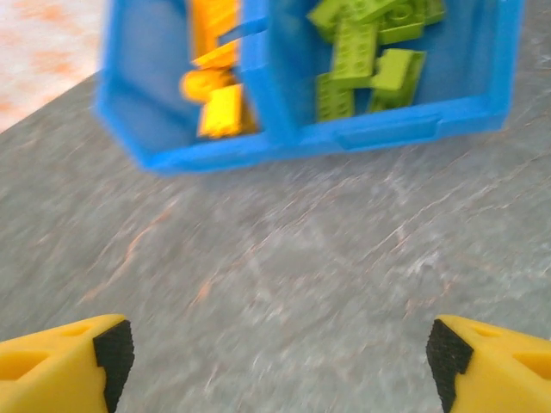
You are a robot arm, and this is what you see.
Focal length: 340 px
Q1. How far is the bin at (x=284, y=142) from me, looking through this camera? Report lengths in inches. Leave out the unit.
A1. 10.5

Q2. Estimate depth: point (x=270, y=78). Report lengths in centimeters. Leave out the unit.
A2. 22.7

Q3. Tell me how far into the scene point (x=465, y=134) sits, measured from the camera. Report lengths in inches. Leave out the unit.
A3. 10.5

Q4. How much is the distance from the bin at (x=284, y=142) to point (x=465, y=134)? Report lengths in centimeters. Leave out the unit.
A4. 14.4

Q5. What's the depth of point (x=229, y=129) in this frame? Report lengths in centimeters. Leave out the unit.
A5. 29.4

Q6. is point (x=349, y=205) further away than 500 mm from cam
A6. No.

